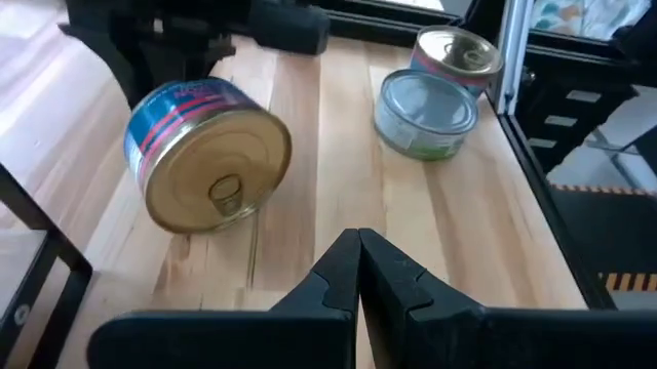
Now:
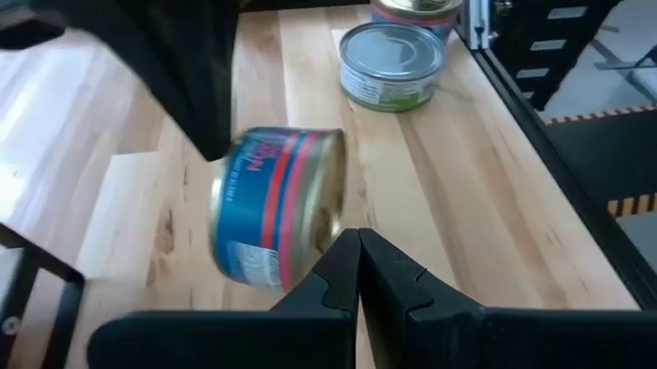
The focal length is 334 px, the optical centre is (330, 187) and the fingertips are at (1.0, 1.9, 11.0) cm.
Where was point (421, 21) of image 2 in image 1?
[459, 78]
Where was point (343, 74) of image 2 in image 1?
[378, 113]
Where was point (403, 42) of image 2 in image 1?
[441, 95]
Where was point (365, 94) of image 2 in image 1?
[398, 137]
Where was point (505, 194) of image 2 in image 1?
[515, 258]
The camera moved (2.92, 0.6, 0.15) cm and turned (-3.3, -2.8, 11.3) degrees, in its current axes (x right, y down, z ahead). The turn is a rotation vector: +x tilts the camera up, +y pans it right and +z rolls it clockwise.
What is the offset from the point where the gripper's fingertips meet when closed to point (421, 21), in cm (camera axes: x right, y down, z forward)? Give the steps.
Match in image 1: (459, 78)
Lens distortion: small
Corrected for the turn = (459, 78) rotated by (3.3, 2.8, -11.3) degrees = (454, 28)
Parallax in x = 454 − 421 = 33 px
Pixels from centre = 454 − 330 = 124 px
Depth = (focal length × move right − pixels from centre × move ahead) ÷ parallax = (334 × 2.92 − 124 × 0.15) ÷ 33 = (975.28 − 18.6) ÷ 33 = 956.68 ÷ 33 = 29.0 cm
Right of the camera ≈ 8.0 cm
Down from the camera ≈ -14.6 cm
From the fingertips = (right, down, depth) − fingertips = (8.0, -14.6, 29.0) − (1.0, 1.9, 11.0) = (7.0, -16.5, 18.0) cm
Between the fingers? no
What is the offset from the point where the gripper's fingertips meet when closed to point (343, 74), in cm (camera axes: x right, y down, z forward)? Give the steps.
Match in image 1: (378, 113)
Lens distortion: small
Corrected for the turn = (378, 113) rotated by (3.3, 2.8, -11.3) degrees = (378, 82)
Parallax in x = 378 − 343 = 35 px
Pixels from centre = 378 − 330 = 48 px
Depth = (focal length × move right − pixels from centre × move ahead) ÷ parallax = (334 × 2.92 − 48 × 0.15) ÷ 35 = (975.28 − 7.2) ÷ 35 = 968.08 ÷ 35 = 27.7 cm
Right of the camera = (x − centre x) × depth ÷ focal length = (343 − 330) × 27.7 ÷ 334 = 1.1 cm
Down from the camera = (y − centre y) × depth ÷ focal length = (74 − 187) × 27.7 ÷ 334 = -9.4 cm
From the fingertips = (right, down, depth) − fingertips = (1.1, -9.4, 27.7) − (1.0, 1.9, 11.0) = (0.1, -11.3, 16.7) cm
Between the fingers? no
